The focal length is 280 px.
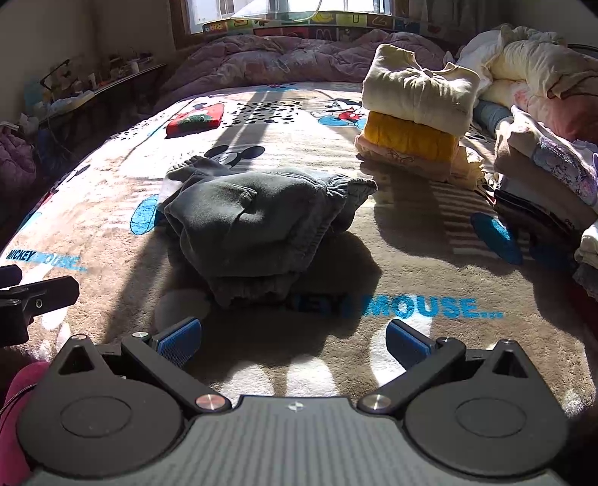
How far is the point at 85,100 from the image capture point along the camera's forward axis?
3.148 feet

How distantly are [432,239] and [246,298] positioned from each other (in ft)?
0.908

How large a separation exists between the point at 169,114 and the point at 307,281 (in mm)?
1069

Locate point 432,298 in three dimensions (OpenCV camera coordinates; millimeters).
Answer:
(161, 65, 311)

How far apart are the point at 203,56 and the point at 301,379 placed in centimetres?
179.2

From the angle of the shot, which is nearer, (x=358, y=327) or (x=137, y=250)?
(x=358, y=327)

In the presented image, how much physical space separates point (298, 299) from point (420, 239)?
200 millimetres

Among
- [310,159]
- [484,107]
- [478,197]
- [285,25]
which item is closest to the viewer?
[478,197]

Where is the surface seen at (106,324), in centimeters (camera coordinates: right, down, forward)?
(-25.1, 10.4, 29.6)

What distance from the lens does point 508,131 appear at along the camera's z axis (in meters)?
0.349

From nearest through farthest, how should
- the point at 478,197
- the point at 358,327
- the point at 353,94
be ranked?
the point at 358,327 < the point at 478,197 < the point at 353,94

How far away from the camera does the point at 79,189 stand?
0.595m

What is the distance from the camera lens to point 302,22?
134.5 centimetres

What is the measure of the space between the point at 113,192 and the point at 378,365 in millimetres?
633

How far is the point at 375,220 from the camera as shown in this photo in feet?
1.389

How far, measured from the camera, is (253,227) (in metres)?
0.303

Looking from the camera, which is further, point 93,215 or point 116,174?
point 116,174

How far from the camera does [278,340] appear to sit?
28.9cm

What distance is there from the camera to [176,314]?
1.021 feet

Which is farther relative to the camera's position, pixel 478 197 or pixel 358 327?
pixel 478 197

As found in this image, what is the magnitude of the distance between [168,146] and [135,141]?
0.212 m

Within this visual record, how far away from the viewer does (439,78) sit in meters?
0.419

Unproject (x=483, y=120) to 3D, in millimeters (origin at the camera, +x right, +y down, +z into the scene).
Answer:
(639, -429, 762)
